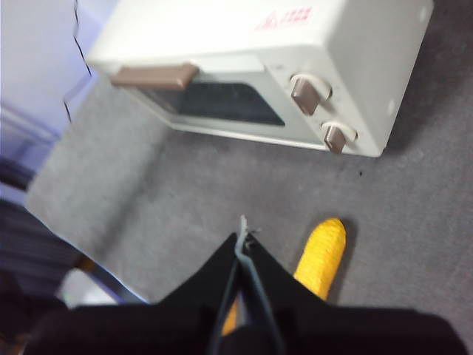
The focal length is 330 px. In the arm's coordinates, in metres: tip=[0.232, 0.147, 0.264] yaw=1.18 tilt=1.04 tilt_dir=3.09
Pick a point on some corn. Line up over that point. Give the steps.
Corn: at (321, 258)
Spot straight below the gripper: (368, 332)
Error right in the picture ~ -0.027 m
Error up in the picture ~ 0.065 m
Picture right, in the arm's axes = (cos(yaw), sin(yaw)) = (cos(1.18), sin(1.18)) = (0.381, 0.925)
Picture up, in the arm's axes = (-sin(yaw), cos(yaw)) = (-0.925, 0.381)
Move = error right * picture right + error up * picture up = -0.027 * (0.381, 0.925) + 0.065 * (-0.925, 0.381) = (-0.070, 0.000) m
New position = tip + move = (0.232, 0.147) + (-0.070, 0.000) = (0.162, 0.147) m
Distance to move = sqrt((-0.070)**2 + 0.000**2) = 0.070 m
Lined up before moving (within 0.02 m)? 0.070 >= 0.02, so no
